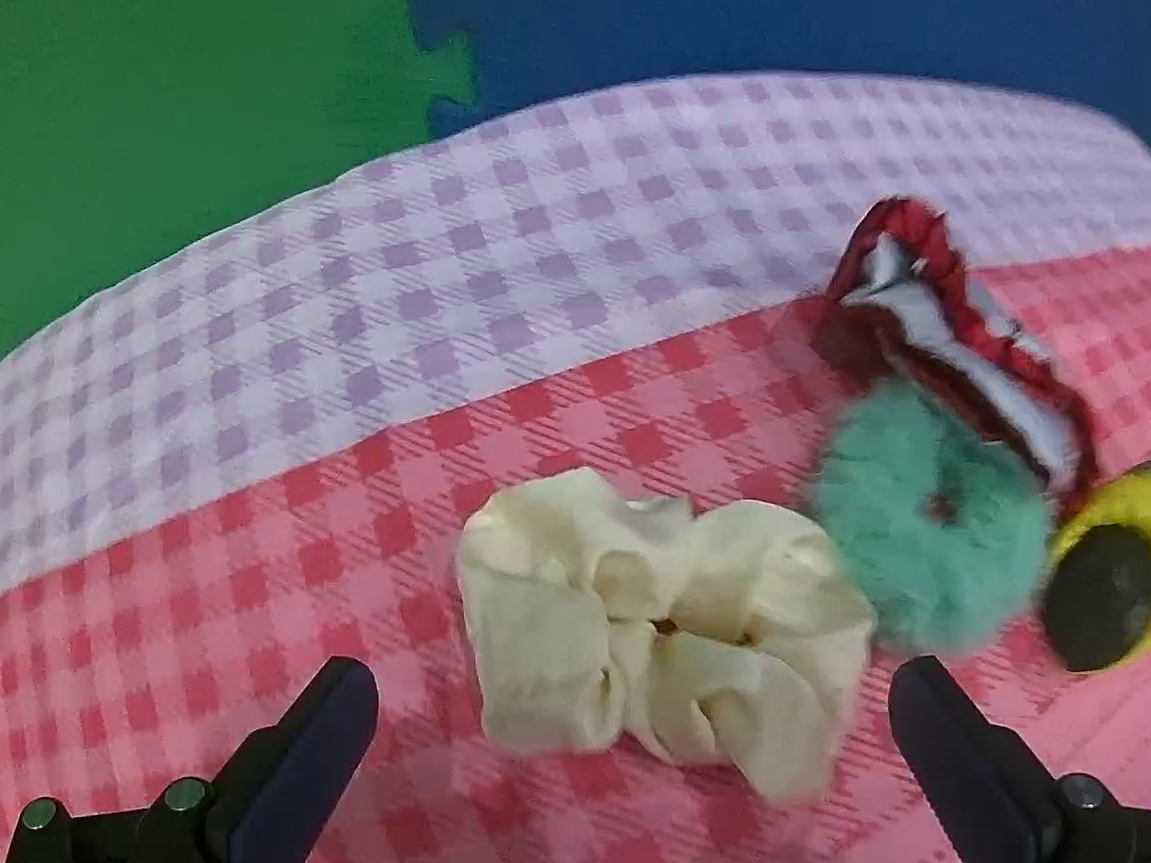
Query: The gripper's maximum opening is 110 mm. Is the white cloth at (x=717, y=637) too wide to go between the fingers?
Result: no
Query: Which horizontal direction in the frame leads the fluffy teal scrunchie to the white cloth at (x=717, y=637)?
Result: left
